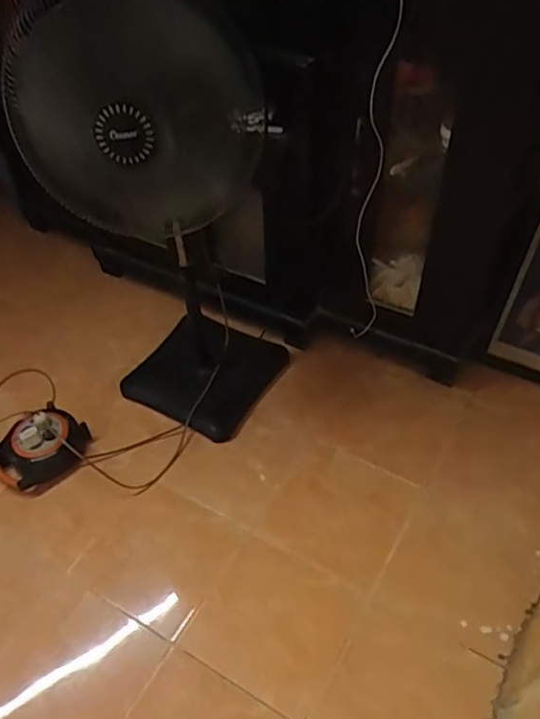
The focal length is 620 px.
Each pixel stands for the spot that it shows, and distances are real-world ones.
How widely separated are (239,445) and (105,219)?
2.158 ft

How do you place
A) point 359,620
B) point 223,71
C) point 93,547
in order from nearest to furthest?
point 223,71
point 359,620
point 93,547

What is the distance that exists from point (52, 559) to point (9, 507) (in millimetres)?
181

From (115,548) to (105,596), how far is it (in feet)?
0.363

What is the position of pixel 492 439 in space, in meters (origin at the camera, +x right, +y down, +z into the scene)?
(0.542, 0.197, 1.521)

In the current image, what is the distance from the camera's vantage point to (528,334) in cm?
163.2

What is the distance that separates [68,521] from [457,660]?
884mm

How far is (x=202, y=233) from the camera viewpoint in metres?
1.576

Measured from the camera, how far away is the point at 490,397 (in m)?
1.611

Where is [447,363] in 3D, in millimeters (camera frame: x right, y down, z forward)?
(461, 14, 1632)

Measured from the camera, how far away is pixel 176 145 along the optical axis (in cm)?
101.1

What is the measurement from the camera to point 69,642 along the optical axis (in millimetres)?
1234

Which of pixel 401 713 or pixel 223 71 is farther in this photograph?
pixel 401 713

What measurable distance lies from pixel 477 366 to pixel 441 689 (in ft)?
2.711

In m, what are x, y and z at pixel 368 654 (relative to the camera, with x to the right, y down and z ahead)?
(0.194, 0.578, 1.178)

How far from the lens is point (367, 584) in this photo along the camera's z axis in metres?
1.282

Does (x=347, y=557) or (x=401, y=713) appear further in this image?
(x=347, y=557)

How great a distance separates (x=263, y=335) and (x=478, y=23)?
85.3cm

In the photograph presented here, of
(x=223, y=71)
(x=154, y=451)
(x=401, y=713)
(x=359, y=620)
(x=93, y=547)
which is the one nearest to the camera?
(x=223, y=71)

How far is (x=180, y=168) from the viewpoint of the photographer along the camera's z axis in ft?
3.472

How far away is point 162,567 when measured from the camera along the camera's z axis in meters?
1.319

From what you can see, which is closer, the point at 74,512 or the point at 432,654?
the point at 432,654

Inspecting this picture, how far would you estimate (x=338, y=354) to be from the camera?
1709 millimetres
